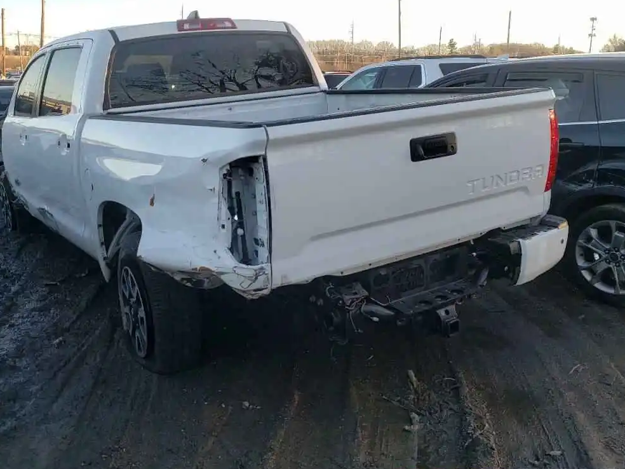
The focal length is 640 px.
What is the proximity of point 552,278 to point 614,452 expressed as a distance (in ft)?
8.53

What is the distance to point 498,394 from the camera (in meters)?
3.75

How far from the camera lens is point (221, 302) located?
4.86 metres

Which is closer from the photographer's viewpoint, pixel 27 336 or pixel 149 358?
pixel 149 358

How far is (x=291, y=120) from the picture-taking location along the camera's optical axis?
2915 mm

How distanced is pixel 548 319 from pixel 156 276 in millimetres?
2887

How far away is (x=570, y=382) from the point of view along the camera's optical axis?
3.91m

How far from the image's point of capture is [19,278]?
5.97 metres

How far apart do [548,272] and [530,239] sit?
7.13 ft

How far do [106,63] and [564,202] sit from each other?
3.66 meters

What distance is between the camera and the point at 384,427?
11.3 ft

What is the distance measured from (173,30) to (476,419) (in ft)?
11.5

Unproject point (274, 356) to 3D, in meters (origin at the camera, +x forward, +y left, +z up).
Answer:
(4.26, 0.25, -0.80)

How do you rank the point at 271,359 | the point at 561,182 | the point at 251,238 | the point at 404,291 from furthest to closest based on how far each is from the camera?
the point at 561,182
the point at 271,359
the point at 404,291
the point at 251,238

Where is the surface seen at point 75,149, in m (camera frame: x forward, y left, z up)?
(4.46, 1.67, 0.60)

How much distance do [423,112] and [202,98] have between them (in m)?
2.27

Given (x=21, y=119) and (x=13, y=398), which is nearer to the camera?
(x=13, y=398)

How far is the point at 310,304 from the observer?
338cm

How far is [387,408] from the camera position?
143 inches

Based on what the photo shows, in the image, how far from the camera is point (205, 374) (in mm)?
4035

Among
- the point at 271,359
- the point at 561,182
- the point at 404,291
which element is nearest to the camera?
the point at 404,291

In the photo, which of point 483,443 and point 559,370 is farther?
point 559,370

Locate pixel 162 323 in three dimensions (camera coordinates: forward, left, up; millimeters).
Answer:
(3742, 872, -515)
